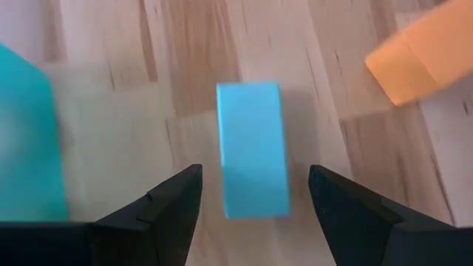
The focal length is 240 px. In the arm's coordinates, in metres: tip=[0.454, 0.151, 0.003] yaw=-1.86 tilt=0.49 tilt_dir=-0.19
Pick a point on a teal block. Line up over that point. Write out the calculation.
Teal block: pixel (248, 102)
Spot straight below the gripper: (260, 176)
Offset right in the image ≈ -0.005 m
Offset up in the image ≈ 0.033 m
Image right, in the arm's axes = (cos(yaw), sin(yaw)) = (cos(-1.86), sin(-1.86)) = (-0.285, -0.958)
Image up, in the arm's axes = (-sin(yaw), cos(yaw)) = (0.958, -0.285)
Move = offset right * image right + offset up * image up = -0.005 * (-0.285, -0.958) + 0.033 * (0.958, -0.285) = (0.033, -0.005) m
Target = tip + move = (0.454, 0.151) + (0.033, -0.005) = (0.487, 0.146) m
Distance to move = sqrt(0.033^2 + (-0.005)^2) = 0.033 m
Lined up to begin with (within 0.02 m)? 0.033 >= 0.02, so no
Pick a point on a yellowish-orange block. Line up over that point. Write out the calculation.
Yellowish-orange block: pixel (419, 62)
Spot straight below the gripper: (260, 176)
Offset right in the image ≈ 0.066 m
Offset up in the image ≈ 0.047 m
Image right, in the arm's axes = (cos(yaw), sin(yaw)) = (cos(-1.86), sin(-1.86)) = (-0.285, -0.958)
Image up, in the arm's axes = (-sin(yaw), cos(yaw)) = (0.958, -0.285)
Move = offset right * image right + offset up * image up = 0.066 * (-0.285, -0.958) + 0.047 * (0.958, -0.285) = (0.026, -0.077) m
Target = tip + move = (0.454, 0.151) + (0.026, -0.077) = (0.480, 0.074) m
Distance to move = sqrt(0.026^2 + (-0.077)^2) = 0.081 m
Lined up to begin with (within 0.02 m)? 0.081 >= 0.02, so no
